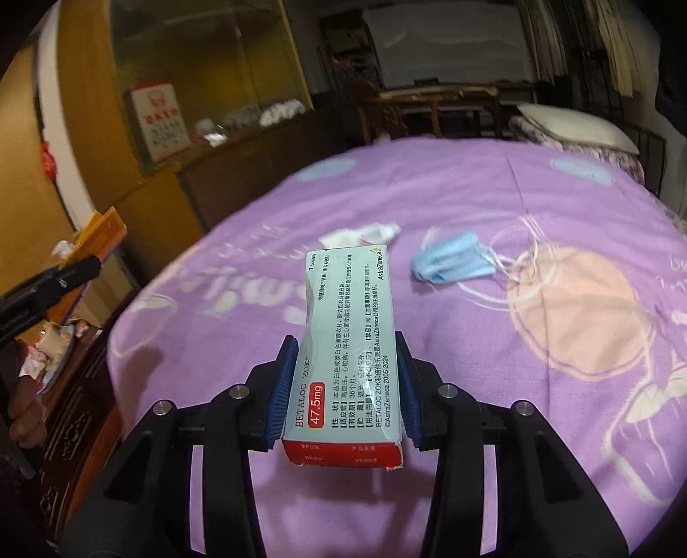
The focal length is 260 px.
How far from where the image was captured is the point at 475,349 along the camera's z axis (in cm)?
16.2

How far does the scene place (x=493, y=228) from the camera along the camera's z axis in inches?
9.98

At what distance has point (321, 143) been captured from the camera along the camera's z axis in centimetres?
106.5

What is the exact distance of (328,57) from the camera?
255.3 centimetres

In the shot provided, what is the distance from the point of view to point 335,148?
3.947 ft

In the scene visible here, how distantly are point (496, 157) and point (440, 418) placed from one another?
0.537m

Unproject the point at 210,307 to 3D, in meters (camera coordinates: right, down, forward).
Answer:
(-0.156, 0.040, 0.276)

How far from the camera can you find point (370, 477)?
0.115 metres

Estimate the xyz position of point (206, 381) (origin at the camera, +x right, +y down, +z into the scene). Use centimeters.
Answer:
(-12.1, 9.5, 19.4)

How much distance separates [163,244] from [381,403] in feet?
2.298

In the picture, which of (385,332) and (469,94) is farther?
(469,94)

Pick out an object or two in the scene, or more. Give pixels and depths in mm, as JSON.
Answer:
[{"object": "pale pill box", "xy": [348, 343], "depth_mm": 105}, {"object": "bed", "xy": [472, 192], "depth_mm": 339}]

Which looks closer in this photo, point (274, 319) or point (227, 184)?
point (274, 319)

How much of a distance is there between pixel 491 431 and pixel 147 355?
333 mm

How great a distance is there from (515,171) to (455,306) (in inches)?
13.73

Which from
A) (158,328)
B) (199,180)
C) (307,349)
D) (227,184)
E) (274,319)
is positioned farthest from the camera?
(227,184)

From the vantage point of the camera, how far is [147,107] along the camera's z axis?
0.437 meters

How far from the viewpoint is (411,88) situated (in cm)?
149.4
